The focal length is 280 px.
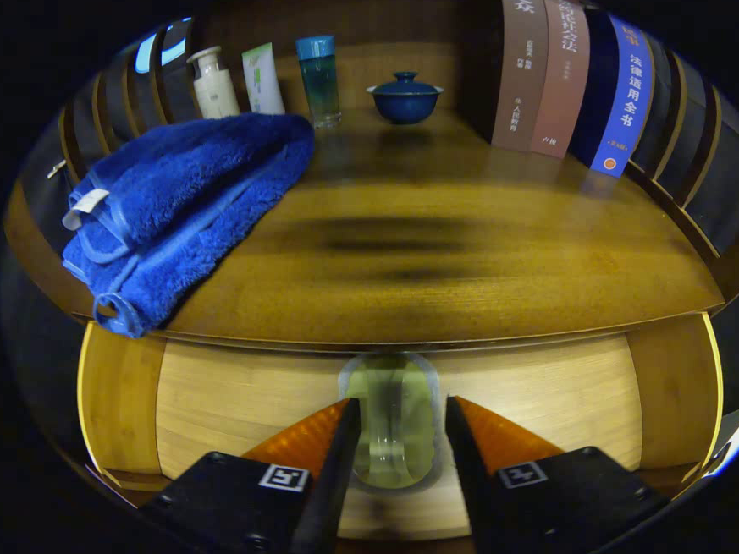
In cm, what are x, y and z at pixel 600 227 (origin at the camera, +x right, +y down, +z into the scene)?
(14.4, -3.9, 12.7)

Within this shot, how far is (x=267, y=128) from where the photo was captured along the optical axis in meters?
0.140

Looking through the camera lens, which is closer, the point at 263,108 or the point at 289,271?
the point at 289,271

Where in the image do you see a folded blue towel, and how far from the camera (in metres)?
(184,203), 0.114 metres

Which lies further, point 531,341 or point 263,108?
point 263,108

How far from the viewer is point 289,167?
0.561 feet

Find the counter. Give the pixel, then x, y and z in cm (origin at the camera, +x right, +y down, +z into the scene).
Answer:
(447, 262), at (3.5, -0.8, 12.2)

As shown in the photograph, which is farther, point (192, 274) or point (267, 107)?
point (267, 107)

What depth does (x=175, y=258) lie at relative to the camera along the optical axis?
4.46 inches

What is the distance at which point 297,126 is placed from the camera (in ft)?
0.518

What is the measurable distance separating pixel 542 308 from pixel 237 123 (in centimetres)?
20.6

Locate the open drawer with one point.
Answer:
(235, 397)

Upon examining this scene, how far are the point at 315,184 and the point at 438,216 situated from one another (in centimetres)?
9.0

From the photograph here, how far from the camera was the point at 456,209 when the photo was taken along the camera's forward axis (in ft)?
0.480

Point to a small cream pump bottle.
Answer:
(213, 83)

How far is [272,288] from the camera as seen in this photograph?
4.86 inches

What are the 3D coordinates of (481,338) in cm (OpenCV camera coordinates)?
(4.2, 2.7, 9.6)

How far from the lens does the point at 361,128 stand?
243mm

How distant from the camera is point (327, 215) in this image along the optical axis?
0.505 feet

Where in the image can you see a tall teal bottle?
(319,80)

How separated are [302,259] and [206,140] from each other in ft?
0.353

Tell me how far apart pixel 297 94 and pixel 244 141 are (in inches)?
8.72

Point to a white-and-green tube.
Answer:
(262,79)
